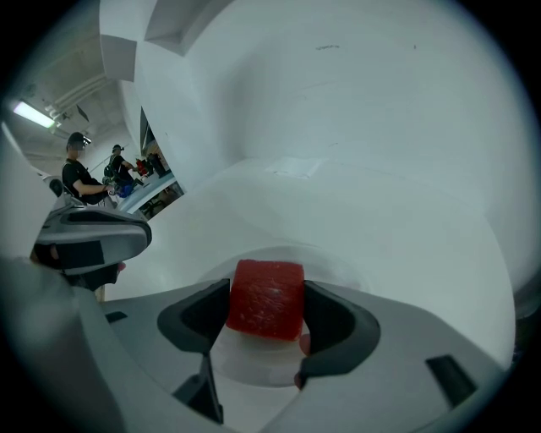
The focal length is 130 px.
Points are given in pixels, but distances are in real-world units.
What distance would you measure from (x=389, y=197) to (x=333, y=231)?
0.142 m

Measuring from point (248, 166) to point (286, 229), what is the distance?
0.986 feet

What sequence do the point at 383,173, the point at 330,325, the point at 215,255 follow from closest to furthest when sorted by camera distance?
the point at 330,325, the point at 215,255, the point at 383,173

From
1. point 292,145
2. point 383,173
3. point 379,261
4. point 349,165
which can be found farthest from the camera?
point 292,145

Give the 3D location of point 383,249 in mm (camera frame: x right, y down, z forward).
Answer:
(144, 41, 129)

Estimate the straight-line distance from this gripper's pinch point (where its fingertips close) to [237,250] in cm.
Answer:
8.0

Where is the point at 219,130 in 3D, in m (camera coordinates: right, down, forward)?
(-0.220, -0.373, 0.470)

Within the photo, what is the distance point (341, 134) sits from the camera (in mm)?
242

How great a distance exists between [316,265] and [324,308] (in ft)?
0.242

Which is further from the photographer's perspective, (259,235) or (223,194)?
(223,194)

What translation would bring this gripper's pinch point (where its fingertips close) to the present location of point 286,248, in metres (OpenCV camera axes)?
(0.027, -0.013, 0.052)

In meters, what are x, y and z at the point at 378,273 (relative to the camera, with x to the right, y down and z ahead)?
(0.122, 0.064, 0.112)

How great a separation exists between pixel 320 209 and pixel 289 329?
0.171 m

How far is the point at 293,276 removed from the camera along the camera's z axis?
3.67 inches

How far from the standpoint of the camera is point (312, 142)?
298 millimetres

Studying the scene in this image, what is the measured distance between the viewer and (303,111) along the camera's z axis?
0.833 feet

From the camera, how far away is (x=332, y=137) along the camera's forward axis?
258 mm

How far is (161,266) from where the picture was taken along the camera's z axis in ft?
0.588

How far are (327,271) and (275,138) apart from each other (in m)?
0.378

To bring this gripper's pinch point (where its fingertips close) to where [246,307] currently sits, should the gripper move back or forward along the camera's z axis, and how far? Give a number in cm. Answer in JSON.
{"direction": "back", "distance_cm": 2.4}

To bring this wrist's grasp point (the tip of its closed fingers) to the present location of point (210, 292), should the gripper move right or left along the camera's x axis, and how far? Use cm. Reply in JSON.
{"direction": "left", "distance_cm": 2.9}

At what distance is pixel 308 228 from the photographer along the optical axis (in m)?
0.177

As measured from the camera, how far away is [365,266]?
121 mm

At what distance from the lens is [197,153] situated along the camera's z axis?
523 millimetres

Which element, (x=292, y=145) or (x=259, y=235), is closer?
(x=259, y=235)

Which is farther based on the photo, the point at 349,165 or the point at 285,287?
the point at 349,165

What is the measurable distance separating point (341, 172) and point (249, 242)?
25.1 cm
